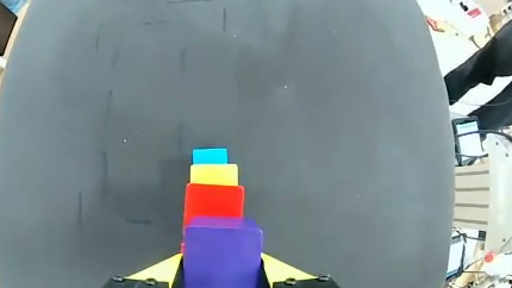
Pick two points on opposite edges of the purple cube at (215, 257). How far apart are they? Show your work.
Actual size ≈ 2.9 cm
Edges: (183, 257), (260, 257)
Size in pixels = 260 - 183 = 77 px
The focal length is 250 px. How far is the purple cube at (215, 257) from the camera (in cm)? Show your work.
Depth = focal length * actual size / size in pixels = 250 * 2.9 / 77 = 9.4 cm
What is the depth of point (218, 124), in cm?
25.6
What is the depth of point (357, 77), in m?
0.259
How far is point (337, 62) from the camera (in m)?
0.261
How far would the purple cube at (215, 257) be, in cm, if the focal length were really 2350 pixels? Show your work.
Depth = focal length * actual size / size in pixels = 2350 * 2.9 / 77 = 88.5 cm
